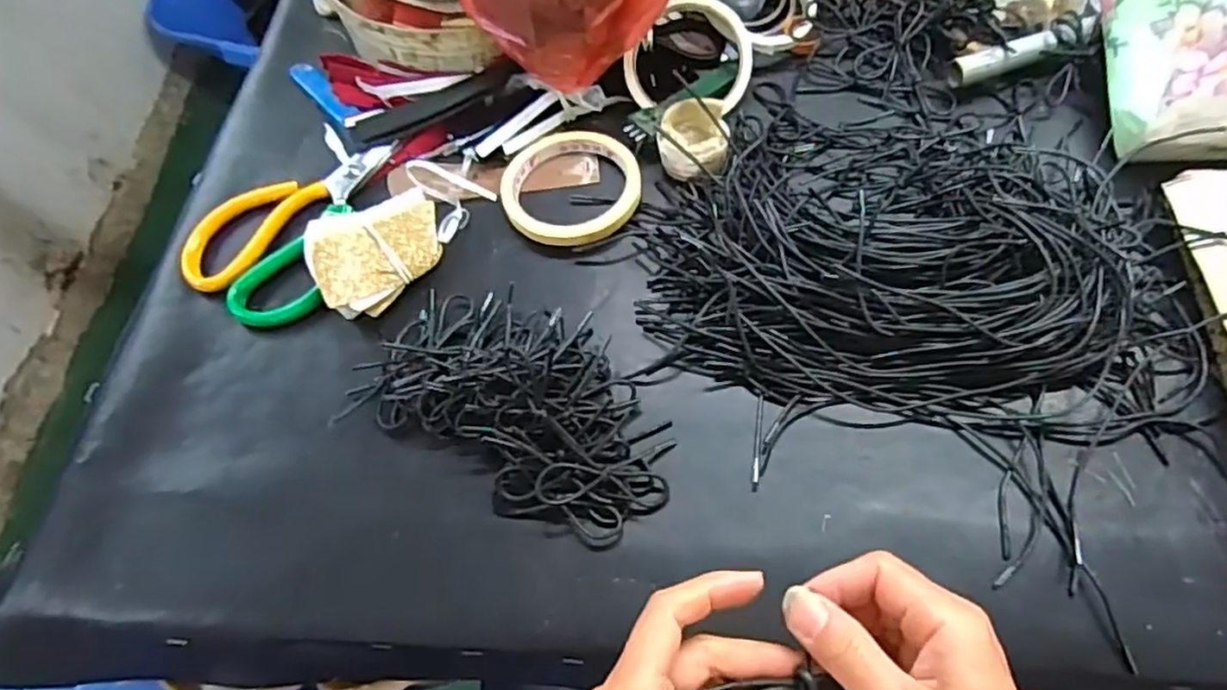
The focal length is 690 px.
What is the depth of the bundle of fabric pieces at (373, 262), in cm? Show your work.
Opposite edges: (309, 275), (438, 237)
Real span ≈ 8.6 cm
Apparent span = √((438 - 309)² + (275 - 237)²) = 134 px
Depth = focal length × real span / apparent span = 690 × 8.6 / 134 = 44.3 cm
